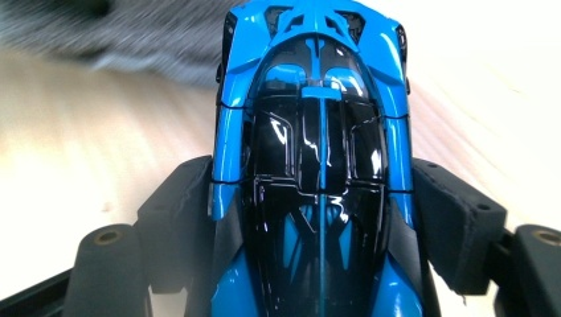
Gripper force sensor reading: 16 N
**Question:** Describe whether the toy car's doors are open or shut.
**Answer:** The toy car's doors look shut.

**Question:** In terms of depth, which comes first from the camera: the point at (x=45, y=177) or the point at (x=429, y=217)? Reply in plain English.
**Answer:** I'd say the point at (x=429, y=217).

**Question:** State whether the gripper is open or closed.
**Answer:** Closed around an object

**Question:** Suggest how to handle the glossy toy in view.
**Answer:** Grip its sides gently

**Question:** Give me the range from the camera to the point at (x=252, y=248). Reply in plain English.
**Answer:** Somewhere near 74 millimetres.

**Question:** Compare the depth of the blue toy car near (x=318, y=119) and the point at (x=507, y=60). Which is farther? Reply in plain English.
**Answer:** The point at (x=507, y=60) is deeper.

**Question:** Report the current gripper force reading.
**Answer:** The gripper force sensor reads 16 N.

